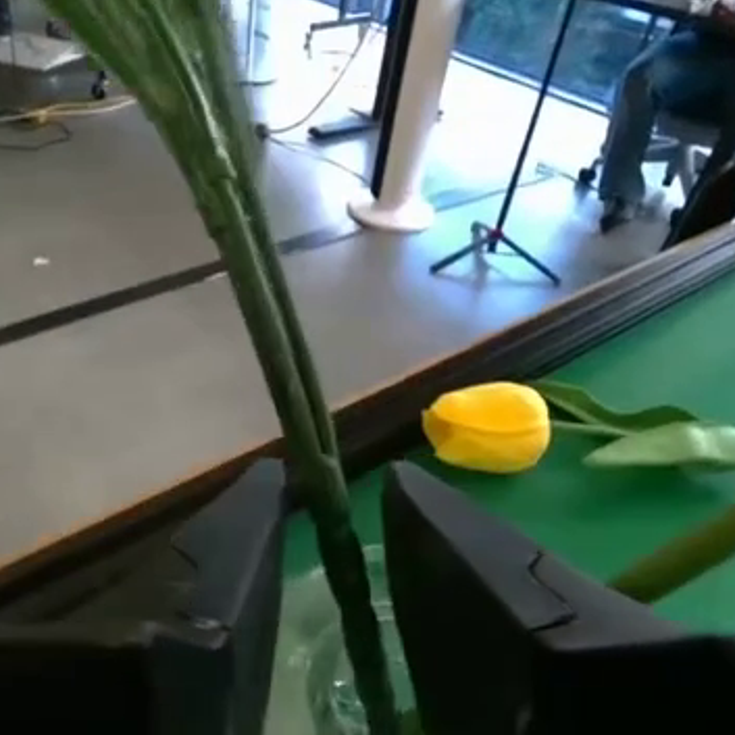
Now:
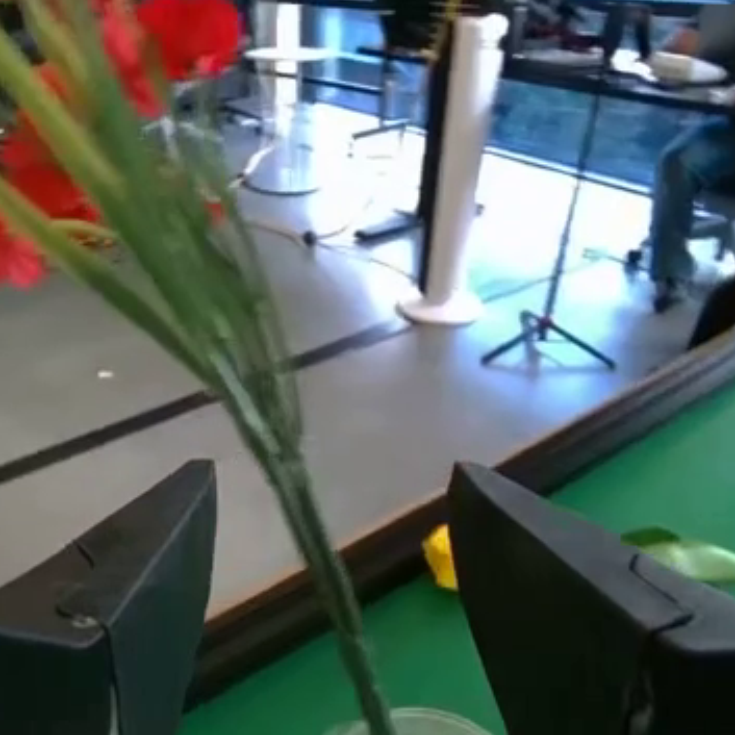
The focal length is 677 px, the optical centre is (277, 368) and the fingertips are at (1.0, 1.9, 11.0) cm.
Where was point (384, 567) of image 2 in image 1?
[360, 444]
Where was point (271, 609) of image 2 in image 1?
[234, 480]
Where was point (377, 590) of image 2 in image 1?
[361, 467]
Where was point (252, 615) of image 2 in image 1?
[223, 485]
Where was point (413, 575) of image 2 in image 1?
[400, 452]
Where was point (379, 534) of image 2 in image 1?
[350, 410]
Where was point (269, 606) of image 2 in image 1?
[235, 478]
